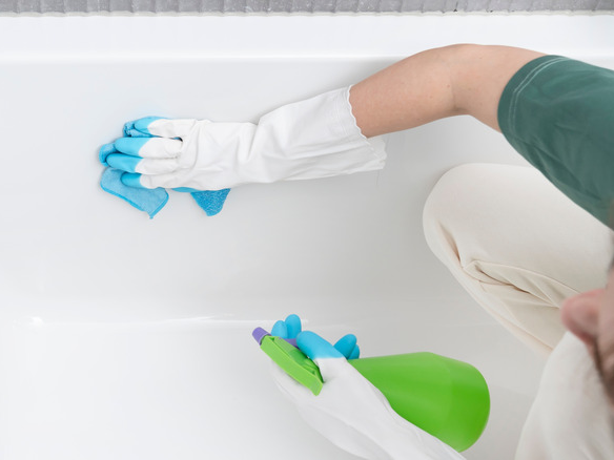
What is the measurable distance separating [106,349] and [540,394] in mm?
666

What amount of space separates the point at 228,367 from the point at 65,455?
271 millimetres

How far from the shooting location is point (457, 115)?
767 millimetres

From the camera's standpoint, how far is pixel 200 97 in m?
0.79

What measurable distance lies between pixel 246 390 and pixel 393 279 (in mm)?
295

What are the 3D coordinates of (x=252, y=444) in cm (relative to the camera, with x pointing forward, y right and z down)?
(99, -8, 33)

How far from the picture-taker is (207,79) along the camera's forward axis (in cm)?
78

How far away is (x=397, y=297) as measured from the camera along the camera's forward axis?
3.59ft

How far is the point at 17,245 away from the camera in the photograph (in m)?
0.94

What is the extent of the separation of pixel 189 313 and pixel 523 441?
558 millimetres

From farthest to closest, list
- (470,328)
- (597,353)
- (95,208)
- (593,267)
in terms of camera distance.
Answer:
(470,328)
(95,208)
(593,267)
(597,353)

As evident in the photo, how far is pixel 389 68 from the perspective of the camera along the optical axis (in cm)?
75

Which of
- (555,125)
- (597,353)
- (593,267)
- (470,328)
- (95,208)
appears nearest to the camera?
(597,353)

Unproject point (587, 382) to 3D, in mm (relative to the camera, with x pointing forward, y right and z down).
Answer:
(582, 246, 135)

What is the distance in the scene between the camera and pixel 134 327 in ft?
3.43

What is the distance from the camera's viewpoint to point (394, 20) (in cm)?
81

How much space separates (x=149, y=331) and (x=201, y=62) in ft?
1.57

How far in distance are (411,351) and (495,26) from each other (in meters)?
0.53

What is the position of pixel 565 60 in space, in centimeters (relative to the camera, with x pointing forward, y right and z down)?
(65, 25, -17)

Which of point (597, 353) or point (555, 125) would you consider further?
point (555, 125)

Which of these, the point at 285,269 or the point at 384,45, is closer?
the point at 384,45

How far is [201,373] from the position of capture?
103 centimetres

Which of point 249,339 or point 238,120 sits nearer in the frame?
point 238,120
